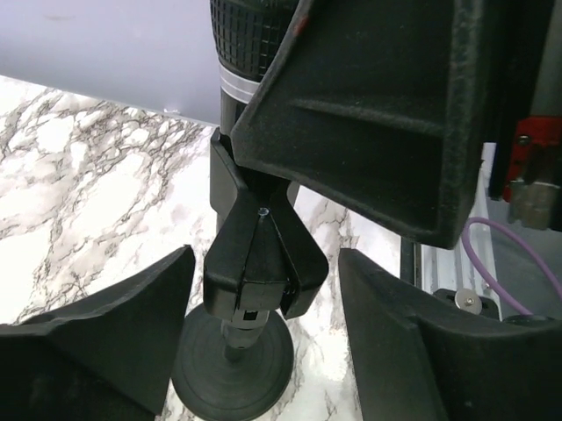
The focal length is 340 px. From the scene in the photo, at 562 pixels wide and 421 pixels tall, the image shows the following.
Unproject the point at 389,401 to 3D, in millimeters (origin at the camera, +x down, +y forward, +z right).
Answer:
(46, 84, 26)

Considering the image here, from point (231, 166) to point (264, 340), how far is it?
22.1 cm

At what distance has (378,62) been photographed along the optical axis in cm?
7.4

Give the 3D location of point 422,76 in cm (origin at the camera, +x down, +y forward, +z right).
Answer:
(-2.8, 6.8, 2.8)

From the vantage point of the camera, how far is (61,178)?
38.4 centimetres

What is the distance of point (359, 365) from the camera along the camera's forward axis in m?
0.114

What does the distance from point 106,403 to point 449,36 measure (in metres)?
0.103

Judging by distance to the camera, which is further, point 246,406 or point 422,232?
point 246,406

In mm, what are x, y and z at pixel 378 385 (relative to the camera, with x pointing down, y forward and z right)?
(46, 93, 26)

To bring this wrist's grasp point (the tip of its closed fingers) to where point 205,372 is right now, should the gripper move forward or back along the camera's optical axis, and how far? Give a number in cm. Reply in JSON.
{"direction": "forward", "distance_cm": 14.6}

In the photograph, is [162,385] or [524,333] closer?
[524,333]

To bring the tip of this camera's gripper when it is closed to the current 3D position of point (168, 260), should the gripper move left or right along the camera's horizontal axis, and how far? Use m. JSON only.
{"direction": "left", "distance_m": 0.036}

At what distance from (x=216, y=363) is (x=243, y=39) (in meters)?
0.270

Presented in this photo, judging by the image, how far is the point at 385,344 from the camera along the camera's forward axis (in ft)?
0.282

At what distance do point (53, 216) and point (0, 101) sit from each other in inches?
7.58

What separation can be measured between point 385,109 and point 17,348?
0.254 ft

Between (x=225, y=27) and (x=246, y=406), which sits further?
(x=246, y=406)

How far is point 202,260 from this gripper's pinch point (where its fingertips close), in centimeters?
22.6

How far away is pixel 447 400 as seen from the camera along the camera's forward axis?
60 millimetres

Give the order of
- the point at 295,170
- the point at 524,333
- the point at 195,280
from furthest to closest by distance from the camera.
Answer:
the point at 195,280 > the point at 295,170 > the point at 524,333

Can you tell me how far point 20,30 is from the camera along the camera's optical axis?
1.415 feet

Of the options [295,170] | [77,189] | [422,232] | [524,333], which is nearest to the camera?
[524,333]

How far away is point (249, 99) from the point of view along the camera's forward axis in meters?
0.117

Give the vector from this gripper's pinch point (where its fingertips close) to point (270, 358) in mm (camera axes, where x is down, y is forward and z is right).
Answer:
(109, 156, -6)

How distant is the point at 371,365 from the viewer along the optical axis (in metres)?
0.100

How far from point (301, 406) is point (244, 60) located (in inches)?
11.58

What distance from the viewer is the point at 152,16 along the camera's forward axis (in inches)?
15.16
